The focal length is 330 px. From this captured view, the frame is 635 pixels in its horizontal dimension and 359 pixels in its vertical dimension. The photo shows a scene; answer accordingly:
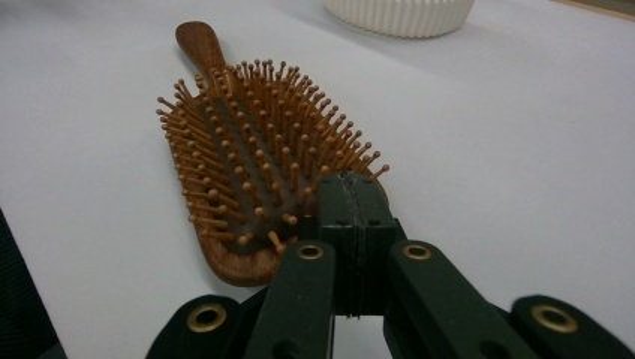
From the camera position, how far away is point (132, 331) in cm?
11.9

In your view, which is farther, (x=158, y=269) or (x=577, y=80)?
(x=577, y=80)

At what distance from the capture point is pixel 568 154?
188 mm

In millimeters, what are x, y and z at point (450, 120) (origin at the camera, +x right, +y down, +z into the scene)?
(86, -38, 209)

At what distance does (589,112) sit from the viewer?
0.711 feet

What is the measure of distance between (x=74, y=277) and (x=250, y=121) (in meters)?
0.102

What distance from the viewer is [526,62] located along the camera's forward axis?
26.4cm

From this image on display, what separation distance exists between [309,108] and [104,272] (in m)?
0.116

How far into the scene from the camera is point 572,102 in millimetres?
225

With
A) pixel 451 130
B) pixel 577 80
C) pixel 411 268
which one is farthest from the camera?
pixel 577 80

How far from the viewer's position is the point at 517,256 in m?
0.143

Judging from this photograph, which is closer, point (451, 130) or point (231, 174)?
point (231, 174)

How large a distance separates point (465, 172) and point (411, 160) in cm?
2.9

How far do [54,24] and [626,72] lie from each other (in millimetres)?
490

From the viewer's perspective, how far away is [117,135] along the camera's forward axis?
194 millimetres

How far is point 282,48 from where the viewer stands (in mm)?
272

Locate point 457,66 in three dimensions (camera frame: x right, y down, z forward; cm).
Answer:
(11.2, -9.0, 25.7)
